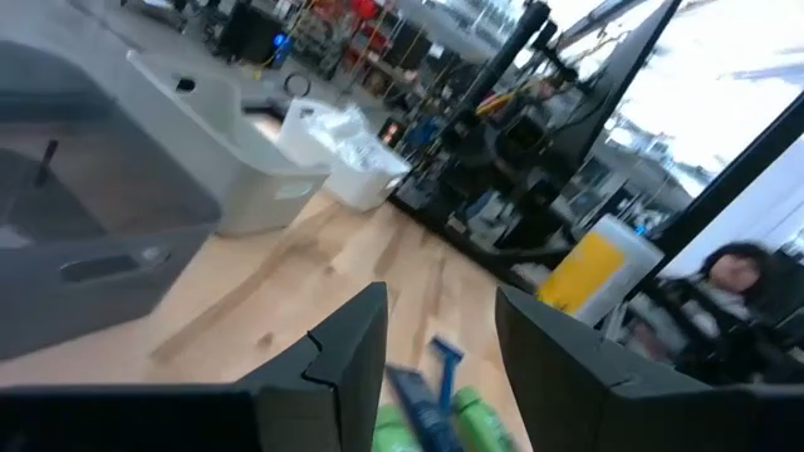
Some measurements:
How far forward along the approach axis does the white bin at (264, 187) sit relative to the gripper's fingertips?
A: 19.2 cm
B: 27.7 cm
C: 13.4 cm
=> B
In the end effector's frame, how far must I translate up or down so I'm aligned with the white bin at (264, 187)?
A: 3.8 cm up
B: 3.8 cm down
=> B
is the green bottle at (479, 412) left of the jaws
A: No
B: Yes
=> A
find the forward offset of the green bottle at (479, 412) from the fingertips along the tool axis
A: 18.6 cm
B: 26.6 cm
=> A
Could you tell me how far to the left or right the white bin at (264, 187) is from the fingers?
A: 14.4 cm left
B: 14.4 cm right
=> A
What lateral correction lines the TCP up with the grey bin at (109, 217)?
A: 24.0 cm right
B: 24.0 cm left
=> B
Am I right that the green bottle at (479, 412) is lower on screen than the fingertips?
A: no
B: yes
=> B
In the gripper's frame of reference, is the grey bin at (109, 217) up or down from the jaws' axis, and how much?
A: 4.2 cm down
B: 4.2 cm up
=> A
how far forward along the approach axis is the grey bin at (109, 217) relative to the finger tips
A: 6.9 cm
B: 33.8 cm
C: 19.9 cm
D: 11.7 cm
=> C
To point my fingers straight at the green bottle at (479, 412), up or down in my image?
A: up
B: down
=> B
